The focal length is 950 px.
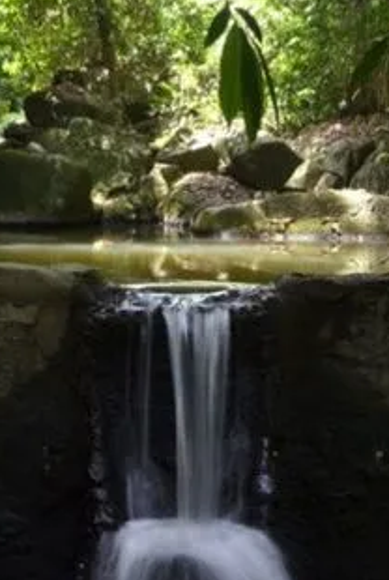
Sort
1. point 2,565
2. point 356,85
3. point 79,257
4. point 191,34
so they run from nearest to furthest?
point 356,85, point 2,565, point 79,257, point 191,34

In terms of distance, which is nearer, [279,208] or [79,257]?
[79,257]

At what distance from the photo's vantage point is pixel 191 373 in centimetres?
455

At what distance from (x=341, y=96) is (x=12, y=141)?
5.43 m

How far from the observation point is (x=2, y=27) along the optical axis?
17692 mm

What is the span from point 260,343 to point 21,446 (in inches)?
48.3

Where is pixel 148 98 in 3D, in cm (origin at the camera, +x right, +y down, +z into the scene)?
(-85, -352, 1791)

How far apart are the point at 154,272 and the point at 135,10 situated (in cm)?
1233

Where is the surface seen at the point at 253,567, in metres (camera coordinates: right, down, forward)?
(0.27, 1.26, 4.25)

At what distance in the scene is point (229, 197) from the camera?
37.8ft

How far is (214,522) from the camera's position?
14.6 ft

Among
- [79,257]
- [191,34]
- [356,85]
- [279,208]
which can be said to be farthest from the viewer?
[191,34]

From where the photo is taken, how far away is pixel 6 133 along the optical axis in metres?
16.6

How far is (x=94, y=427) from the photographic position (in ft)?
14.6

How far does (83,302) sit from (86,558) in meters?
1.19

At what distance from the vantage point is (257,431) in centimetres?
451

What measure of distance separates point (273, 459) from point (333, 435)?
30 cm

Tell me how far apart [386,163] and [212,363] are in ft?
24.2

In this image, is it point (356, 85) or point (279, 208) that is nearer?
point (356, 85)

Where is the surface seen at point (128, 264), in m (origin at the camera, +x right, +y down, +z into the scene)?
(-0.50, -0.19, 7.16)

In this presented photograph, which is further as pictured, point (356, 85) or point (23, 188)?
point (23, 188)

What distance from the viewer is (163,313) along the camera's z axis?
14.9 feet

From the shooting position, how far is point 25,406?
4400mm
